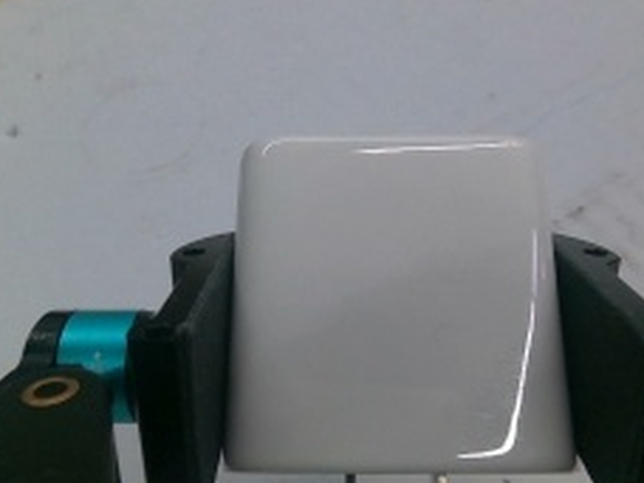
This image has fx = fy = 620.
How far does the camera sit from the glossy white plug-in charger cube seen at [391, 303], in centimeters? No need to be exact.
8 cm.

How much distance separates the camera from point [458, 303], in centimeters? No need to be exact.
8 cm.

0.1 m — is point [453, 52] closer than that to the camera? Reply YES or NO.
NO.

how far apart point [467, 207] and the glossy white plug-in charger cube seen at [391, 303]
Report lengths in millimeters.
16 mm.

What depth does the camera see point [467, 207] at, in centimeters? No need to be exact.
8 cm.

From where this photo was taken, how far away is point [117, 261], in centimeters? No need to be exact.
21 cm.

